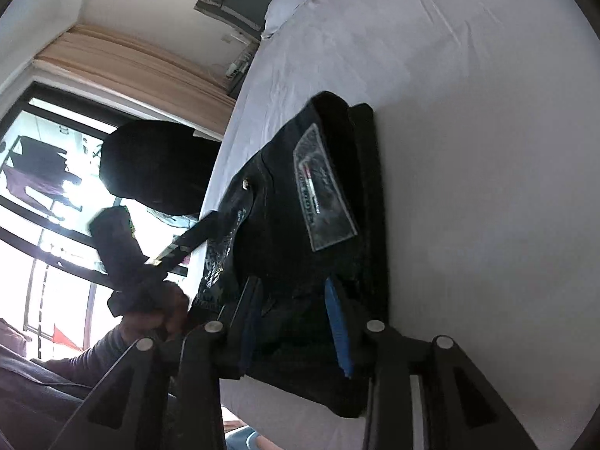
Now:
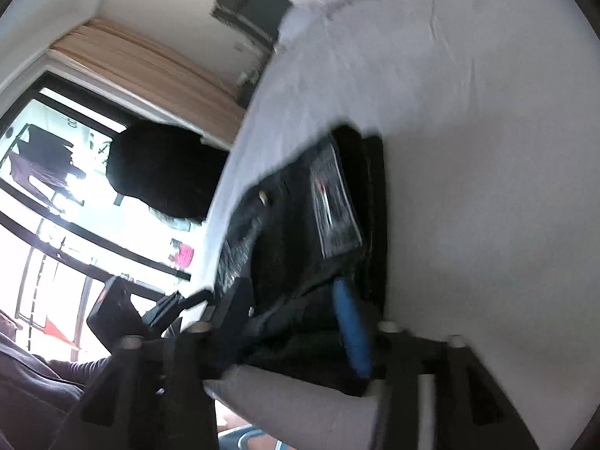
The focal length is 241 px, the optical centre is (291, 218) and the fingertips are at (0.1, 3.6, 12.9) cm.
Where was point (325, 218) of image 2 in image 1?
[312, 205]
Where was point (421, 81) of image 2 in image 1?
[412, 52]
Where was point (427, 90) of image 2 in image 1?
[419, 60]
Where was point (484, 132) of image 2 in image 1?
[486, 99]
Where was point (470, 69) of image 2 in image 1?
[465, 35]
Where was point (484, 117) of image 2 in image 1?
[485, 84]
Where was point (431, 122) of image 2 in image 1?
[425, 92]
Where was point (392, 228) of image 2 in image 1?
[387, 218]
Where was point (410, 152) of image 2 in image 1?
[403, 127]
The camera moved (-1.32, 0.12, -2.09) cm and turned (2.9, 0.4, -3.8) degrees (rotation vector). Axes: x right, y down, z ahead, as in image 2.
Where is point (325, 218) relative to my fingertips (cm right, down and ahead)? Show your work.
Same point in image 1: (312, 205)
Lens distortion: small
With the camera's turn undone = (312, 205) rotated by (-2.9, -0.4, 3.8) degrees = (311, 219)
Disparity in x = 311 − 325 = -14 px
Pixels from centre = 311 − 291 = 20 px
Depth = (focal length × move right − pixels from centre × move ahead) / disparity = (241 × (-1.32) − 20 × (-2.09)) / (-14) = (-318.12 − (-41.8)) / (-14) = -276.32 / (-14) = 19.7 cm
Right of the camera = (x − centre x) × depth / focal length = (325 − 291) × 19.7 / 241 = 2.8 cm
Down from the camera = (y − centre y) × depth / focal length = (218 − 218) × 19.7 / 241 = 0.0 cm
Offset = (right, down, depth) − fingertips = (2.8, 0.0, 19.7) − (0.1, 3.6, 12.9) = (2.7, -3.6, 6.8) cm
Between the fingers? no
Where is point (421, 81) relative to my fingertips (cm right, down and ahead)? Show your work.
Same point in image 1: (412, 52)
Lens distortion: too large to triangulate
Estimated depth ≈ 20.7 cm
Right of the camera ≈ 14.5 cm
Down from the camera ≈ -15.3 cm
Offset = (right, down, depth) − fingertips = (14.5, -15.3, 20.7) − (0.1, 3.6, 12.9) = (14.4, -18.9, 7.8) cm
Between the fingers? no
